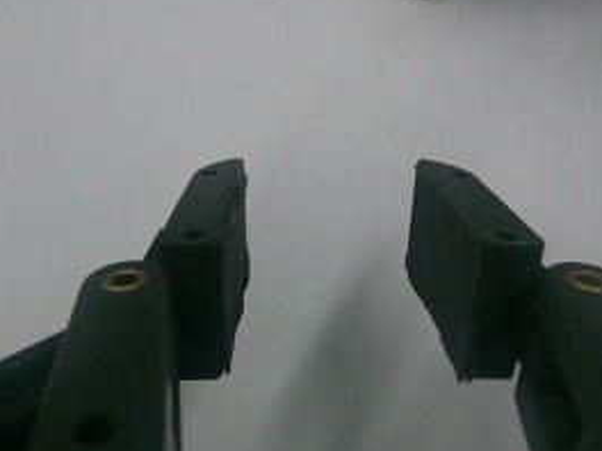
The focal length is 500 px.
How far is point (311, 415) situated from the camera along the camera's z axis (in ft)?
0.389

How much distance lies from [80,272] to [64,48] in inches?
4.41

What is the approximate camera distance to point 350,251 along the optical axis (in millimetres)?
140

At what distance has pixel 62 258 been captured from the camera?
0.152 meters

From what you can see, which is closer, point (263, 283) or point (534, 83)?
point (263, 283)

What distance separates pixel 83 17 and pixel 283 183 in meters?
0.136

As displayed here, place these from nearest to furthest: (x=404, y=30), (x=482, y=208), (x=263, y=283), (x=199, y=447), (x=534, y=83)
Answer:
1. (x=482, y=208)
2. (x=199, y=447)
3. (x=263, y=283)
4. (x=534, y=83)
5. (x=404, y=30)

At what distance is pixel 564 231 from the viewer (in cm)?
13.5

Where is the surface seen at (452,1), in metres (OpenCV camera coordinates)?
(0.059, -0.087, 0.191)

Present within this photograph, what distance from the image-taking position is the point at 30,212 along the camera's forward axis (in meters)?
0.163

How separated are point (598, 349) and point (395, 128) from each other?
112 millimetres

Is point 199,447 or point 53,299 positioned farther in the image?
point 53,299

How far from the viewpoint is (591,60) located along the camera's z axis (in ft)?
0.545

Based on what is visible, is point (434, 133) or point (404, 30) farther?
point (404, 30)

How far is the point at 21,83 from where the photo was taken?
199 mm

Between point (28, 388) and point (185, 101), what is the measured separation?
137 mm

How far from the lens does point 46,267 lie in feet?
0.495

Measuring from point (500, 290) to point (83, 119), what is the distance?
162mm

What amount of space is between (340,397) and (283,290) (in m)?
0.033

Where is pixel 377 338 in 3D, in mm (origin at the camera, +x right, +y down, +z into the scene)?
(19, 29, 126)

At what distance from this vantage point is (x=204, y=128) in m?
0.173

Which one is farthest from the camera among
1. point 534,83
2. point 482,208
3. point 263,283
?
point 534,83

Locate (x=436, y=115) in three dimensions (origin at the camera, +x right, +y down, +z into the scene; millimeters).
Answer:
(45, -36, 162)
